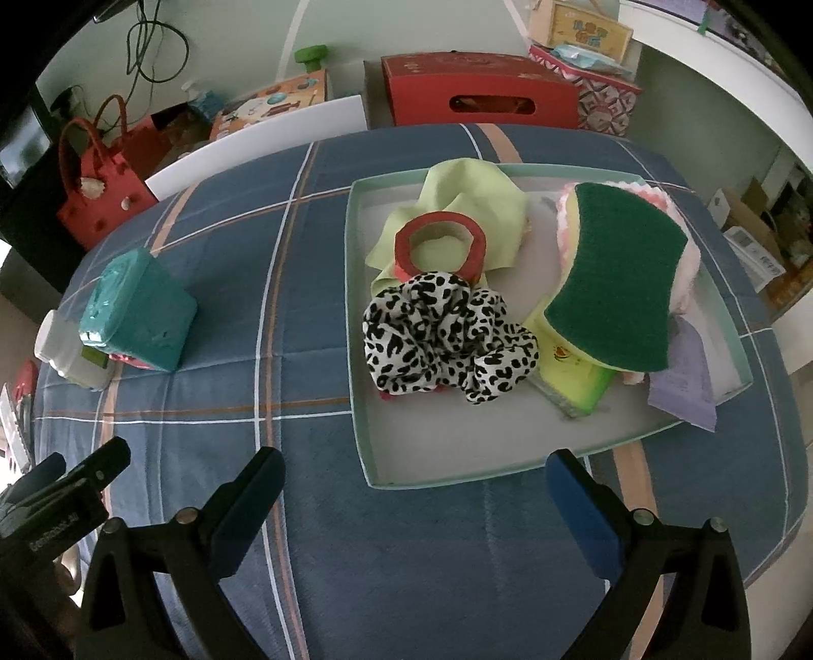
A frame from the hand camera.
viewer distance to the leopard scrunchie at (447, 338):
15.0 cm
the leopard scrunchie at (447, 338) breadth:
5.8 cm
the leopard scrunchie at (447, 338) max extent:
8.3 cm
distant one of the tray at (354, 324), the green sponge at (623, 274):
the tray
Euclidean distance the tray at (354, 324) to the leopard scrunchie at (447, 338):
6.0 cm
